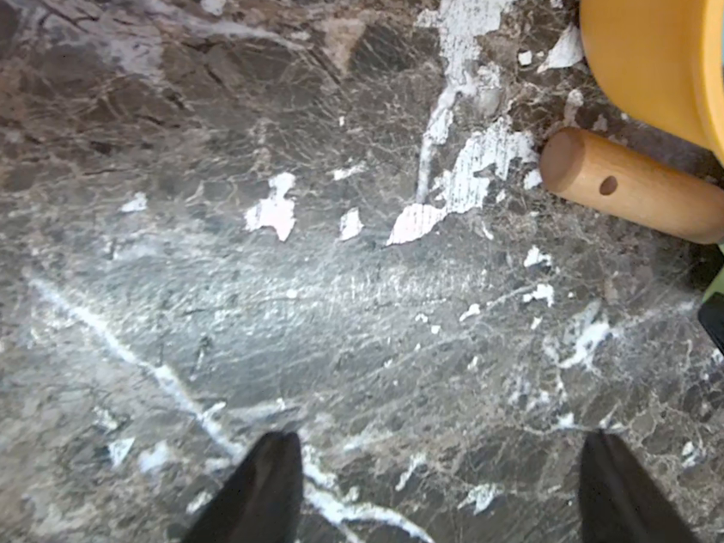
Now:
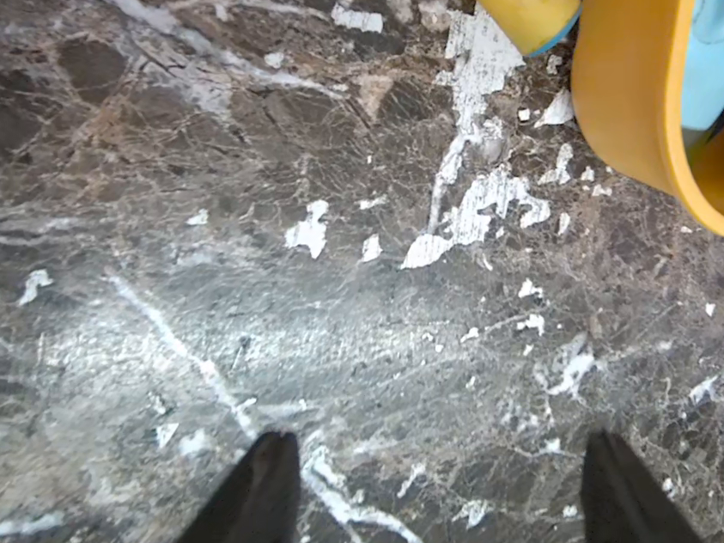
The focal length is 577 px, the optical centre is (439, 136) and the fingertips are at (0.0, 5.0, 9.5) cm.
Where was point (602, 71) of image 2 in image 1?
[619, 1]
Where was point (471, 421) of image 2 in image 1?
[474, 404]
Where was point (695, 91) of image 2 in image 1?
out of view
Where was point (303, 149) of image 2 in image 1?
[259, 113]
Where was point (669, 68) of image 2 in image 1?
out of view
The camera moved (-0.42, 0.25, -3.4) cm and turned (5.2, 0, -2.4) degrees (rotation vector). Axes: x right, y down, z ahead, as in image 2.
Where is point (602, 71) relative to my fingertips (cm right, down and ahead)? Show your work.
Match in image 1: (619, 1)
Lens distortion: small
Corrected for the turn = (619, 1) rotated by (-5.2, 0, 2.4) degrees = (620, 63)
Shift in x = 620 - 602 = 18 px
Pixels from centre = 620 - 439 = 181 px
Depth = (focal length * move right - pixels from centre * move ahead) / shift = (577 * (-0.42) - 181 * (-3.4)) / 18 = (-242.34 - (-615.4)) / 18 = 373.06 / 18 = 20.7 cm
Right of the camera = (x - centre x) * depth / focal length = (602 - 439) * 20.7 / 577 = 5.8 cm
Down from the camera = (y - centre y) * depth / focal length = (71 - 136) * 20.7 / 577 = -2.3 cm
Offset = (right, down, depth) - fingertips = (5.8, -2.3, 20.7) - (0.0, 5.0, 9.5) = (5.8, -7.3, 11.2) cm
If I closed now, would that point be between the fingertips? no
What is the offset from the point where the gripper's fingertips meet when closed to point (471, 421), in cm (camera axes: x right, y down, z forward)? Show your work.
Match in image 1: (474, 404)
Lens distortion: small
Corrected for the turn = (474, 404) rotated by (-5.2, 0, 2.4) degrees = (463, 472)
Shift in y = 472 - 421 = 51 px
Pixels from centre = 472 - 136 = 336 px
Depth = (focal length * move down - pixels from centre * move ahead) / shift = (577 * 0.25 - 336 * (-3.4)) / 51 = (144.25 - (-1142.4)) / 51 = 1286.65 / 51 = 25.2 cm
Right of the camera: about 1.4 cm
Down from the camera: about 11.6 cm
Offset = (right, down, depth) - fingertips = (1.4, 11.6, 25.2) - (0.0, 5.0, 9.5) = (1.4, 6.6, 15.7) cm
If I closed now, would that point be between the fingertips? no
